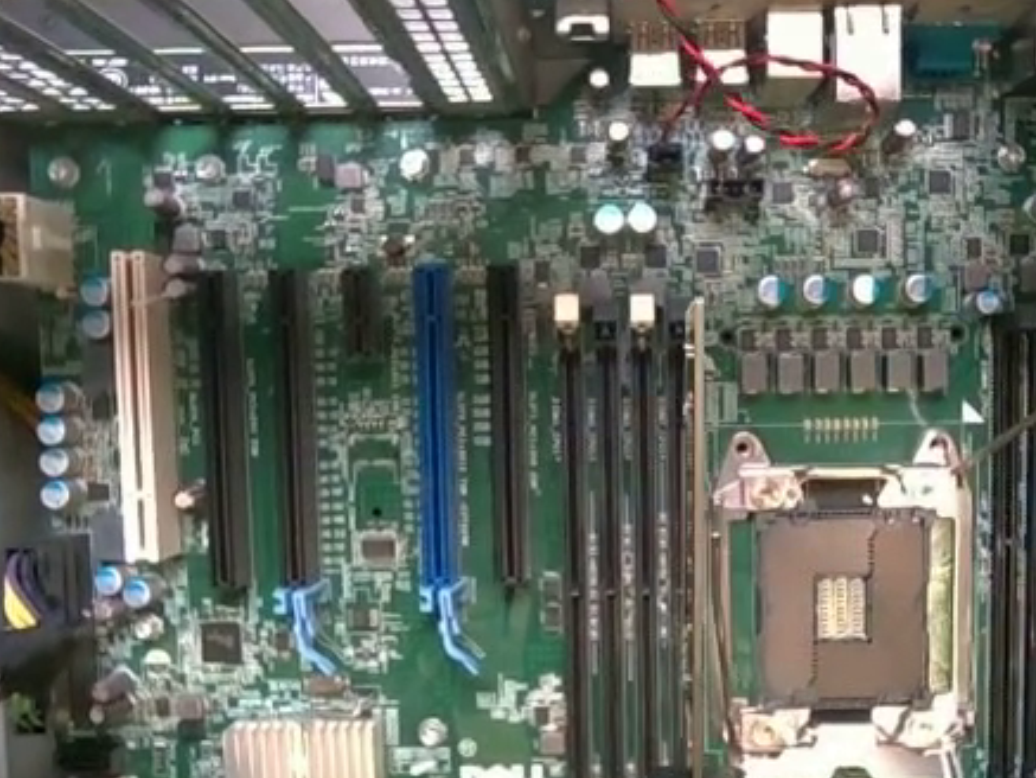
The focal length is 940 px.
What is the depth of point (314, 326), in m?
0.273
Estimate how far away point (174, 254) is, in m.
0.261
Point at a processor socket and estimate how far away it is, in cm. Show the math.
Position in the image: (842, 601)
Endpoints: (842, 466), (854, 769)
Span in the image = √((854 - 842)² + (769 - 466)²) = 303 px
Real span ≈ 8.8 cm
Distance = focal length × real span / span in the image = 940 × 8.8 / 303 = 27.3 cm
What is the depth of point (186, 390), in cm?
27.3
